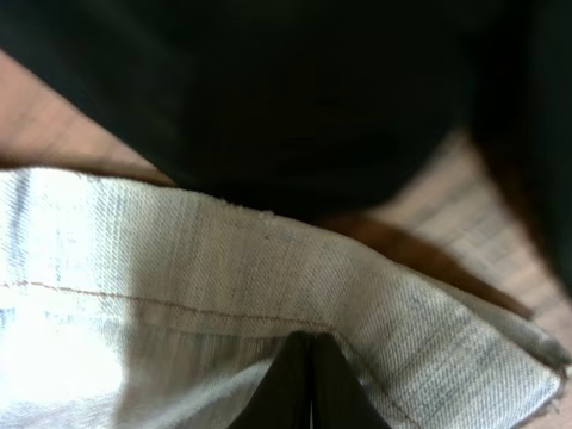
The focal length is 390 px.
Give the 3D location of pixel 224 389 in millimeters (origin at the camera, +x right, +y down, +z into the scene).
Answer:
(-15, 43, 96)

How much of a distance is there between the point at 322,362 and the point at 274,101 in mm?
52

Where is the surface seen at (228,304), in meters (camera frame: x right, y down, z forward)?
(-0.013, 0.021, 0.092)

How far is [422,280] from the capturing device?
8.4cm

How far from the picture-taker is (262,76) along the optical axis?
0.075 m

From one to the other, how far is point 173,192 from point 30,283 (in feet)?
0.133

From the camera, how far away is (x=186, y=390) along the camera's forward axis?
97 millimetres

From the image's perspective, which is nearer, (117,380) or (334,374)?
(334,374)

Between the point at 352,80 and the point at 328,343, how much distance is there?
5.5 centimetres

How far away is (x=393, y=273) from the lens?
85 mm

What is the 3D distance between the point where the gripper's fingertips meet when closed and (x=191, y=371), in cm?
2.9

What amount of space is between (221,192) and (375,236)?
3.6 cm

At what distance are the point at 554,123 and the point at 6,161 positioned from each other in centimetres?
11.2

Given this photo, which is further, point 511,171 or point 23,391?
point 23,391

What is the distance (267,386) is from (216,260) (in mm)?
33

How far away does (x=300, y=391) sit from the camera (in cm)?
6.5

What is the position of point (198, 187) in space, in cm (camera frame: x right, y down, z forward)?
(-1.9, -0.6, 8.6)

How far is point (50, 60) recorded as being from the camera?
0.077 meters

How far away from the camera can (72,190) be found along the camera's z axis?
0.086 meters

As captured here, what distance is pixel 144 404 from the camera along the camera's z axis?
0.326ft

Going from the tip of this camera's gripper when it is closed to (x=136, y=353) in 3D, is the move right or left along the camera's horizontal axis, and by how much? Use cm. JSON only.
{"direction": "left", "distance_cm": 4.2}

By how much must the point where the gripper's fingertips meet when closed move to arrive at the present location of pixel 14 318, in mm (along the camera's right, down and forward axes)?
(-70, -10, 0)

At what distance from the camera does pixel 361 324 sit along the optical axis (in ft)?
0.289
